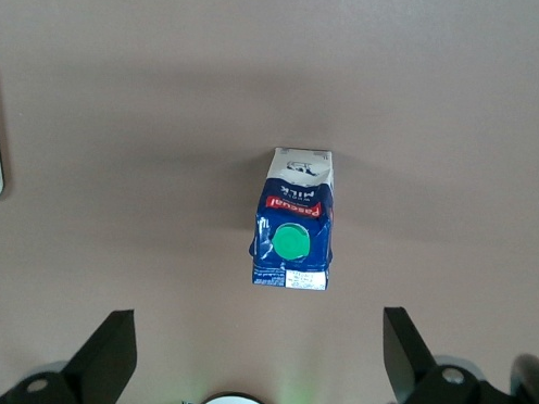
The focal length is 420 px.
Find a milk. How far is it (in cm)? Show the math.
Position in the image: (293, 222)
Opposite edges: (255, 216), (331, 221)
Size in pixels = sqrt((331 - 255)**2 + (221 - 216)**2) = 76 px
Real size ~ 7.1 cm
Distance = focal length * real size / size in pixels = 420 * 7.1 / 76 = 39.2 cm
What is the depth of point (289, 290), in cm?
63.2
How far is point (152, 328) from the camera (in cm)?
67.0
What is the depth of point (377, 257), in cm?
60.5
